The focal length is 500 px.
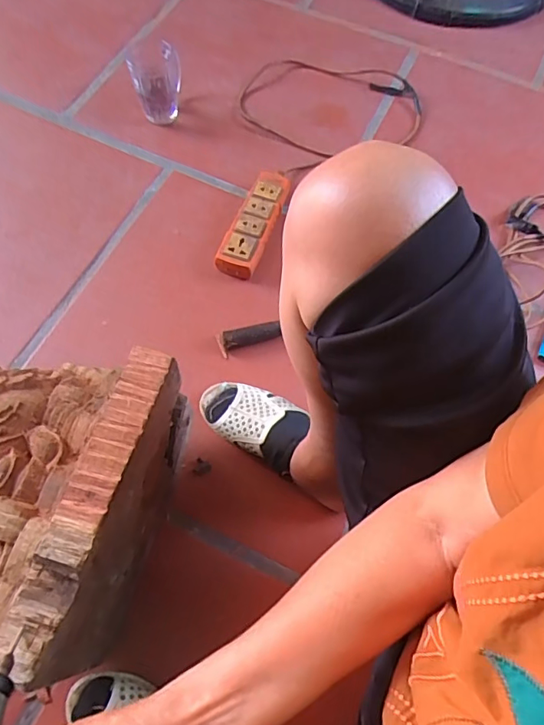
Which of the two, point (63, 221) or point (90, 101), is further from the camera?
point (90, 101)

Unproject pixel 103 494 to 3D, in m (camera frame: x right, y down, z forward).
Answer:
(-0.145, 0.114, 0.427)

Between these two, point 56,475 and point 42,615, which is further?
point 56,475

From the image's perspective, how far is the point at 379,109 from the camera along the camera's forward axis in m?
0.960

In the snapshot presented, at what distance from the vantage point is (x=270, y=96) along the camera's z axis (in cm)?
97.6

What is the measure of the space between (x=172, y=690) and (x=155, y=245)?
652 millimetres

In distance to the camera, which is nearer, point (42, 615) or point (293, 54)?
point (42, 615)

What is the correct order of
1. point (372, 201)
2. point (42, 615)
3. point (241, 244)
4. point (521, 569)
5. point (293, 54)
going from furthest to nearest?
point (293, 54) > point (241, 244) > point (42, 615) > point (372, 201) > point (521, 569)

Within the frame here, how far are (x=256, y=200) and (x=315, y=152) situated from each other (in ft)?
0.617

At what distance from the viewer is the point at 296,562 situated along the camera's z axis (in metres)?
0.615

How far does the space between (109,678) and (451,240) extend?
0.534m

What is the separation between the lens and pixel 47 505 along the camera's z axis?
433 mm

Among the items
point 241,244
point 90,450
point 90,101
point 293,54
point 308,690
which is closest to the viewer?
point 308,690

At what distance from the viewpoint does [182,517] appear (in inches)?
24.58

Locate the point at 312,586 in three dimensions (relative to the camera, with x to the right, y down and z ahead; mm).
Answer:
(27, 151, 333)

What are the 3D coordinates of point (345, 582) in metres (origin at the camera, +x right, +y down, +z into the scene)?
(0.048, 0.143, 0.323)

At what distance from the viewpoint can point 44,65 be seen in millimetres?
1010

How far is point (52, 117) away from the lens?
0.937 metres

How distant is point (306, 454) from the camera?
0.553 meters

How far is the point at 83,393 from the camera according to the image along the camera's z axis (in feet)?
1.594

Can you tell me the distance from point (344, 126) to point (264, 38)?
29.6 centimetres

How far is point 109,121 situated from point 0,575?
830 millimetres

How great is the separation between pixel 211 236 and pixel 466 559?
2.161ft
